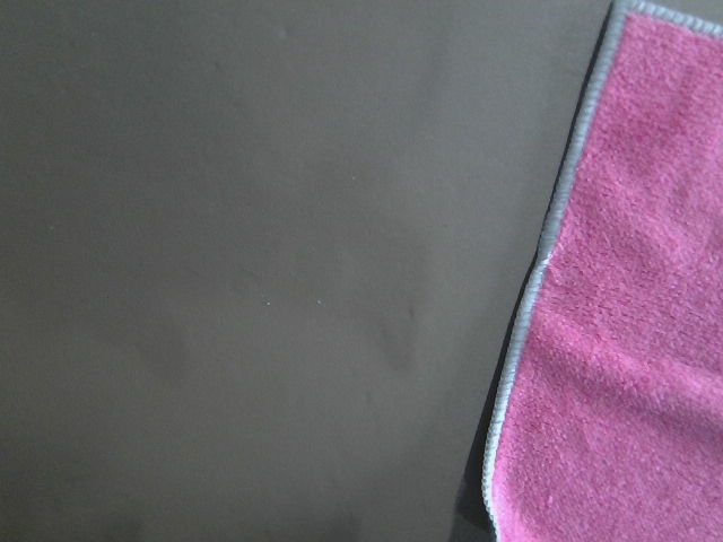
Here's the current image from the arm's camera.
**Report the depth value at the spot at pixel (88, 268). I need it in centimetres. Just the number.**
21.0

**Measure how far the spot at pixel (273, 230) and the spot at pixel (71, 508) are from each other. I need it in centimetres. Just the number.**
14.5

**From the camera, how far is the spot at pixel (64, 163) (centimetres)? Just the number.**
20.5

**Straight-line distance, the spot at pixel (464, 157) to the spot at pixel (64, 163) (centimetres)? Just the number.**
15.8

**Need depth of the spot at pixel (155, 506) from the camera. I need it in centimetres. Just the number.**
22.1

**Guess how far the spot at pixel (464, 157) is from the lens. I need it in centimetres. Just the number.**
21.4

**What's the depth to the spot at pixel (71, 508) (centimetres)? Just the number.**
21.9

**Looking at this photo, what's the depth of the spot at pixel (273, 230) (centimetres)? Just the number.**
21.3

